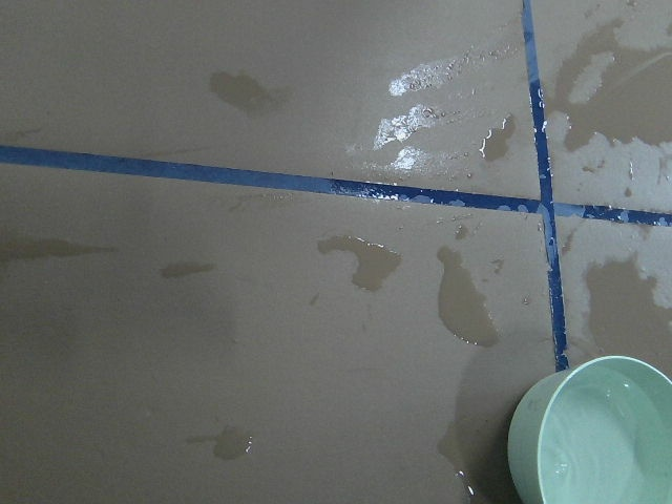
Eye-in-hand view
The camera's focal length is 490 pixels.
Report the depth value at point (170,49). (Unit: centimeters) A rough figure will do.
29cm
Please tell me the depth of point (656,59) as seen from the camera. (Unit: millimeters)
408mm
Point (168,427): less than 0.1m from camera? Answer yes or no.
No
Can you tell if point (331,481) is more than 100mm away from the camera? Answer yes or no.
Yes
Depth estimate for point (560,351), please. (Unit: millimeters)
326mm
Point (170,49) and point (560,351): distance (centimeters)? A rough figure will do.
31cm
